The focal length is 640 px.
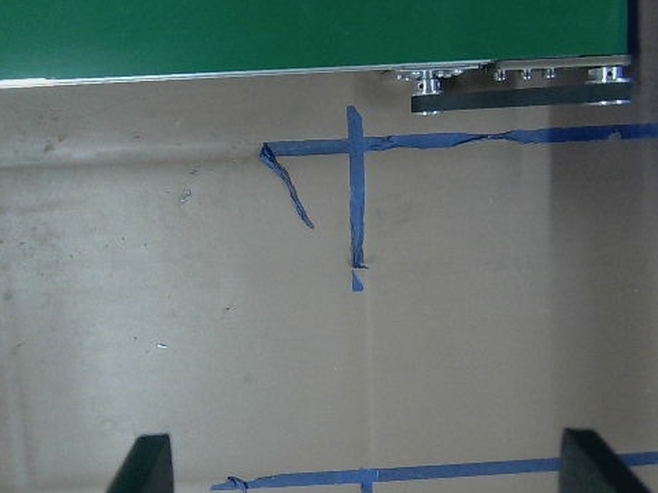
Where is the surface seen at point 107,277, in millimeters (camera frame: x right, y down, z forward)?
(-154, 21, 443)

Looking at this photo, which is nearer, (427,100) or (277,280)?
(427,100)

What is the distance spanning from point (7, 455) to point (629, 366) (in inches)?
17.94

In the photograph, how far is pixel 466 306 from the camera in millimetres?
459

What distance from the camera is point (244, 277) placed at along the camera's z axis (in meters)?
0.448

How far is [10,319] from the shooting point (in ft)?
1.459

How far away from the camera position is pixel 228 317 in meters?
0.452

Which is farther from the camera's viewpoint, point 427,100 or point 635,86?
point 635,86

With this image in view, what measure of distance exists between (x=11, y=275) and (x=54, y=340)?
54mm

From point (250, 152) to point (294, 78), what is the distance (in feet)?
0.191

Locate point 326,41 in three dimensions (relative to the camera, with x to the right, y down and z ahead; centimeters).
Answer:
(-0.1, -11.5, 35.3)

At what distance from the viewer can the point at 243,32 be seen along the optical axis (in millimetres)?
350

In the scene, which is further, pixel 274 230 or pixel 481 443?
pixel 481 443

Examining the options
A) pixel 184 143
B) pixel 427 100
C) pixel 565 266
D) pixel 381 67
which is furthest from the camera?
pixel 565 266

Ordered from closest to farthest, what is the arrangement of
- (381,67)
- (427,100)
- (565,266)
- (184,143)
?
(381,67) < (427,100) < (184,143) < (565,266)

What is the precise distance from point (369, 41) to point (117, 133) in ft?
0.607

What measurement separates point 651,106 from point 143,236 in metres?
0.363

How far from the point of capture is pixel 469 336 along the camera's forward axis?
463mm

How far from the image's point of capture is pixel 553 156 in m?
0.443

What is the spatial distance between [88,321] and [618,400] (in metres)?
0.387

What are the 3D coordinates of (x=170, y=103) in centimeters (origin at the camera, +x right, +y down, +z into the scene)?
(-10.7, -9.7, 42.4)

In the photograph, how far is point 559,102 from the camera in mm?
375

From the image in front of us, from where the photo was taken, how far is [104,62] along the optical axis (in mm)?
349
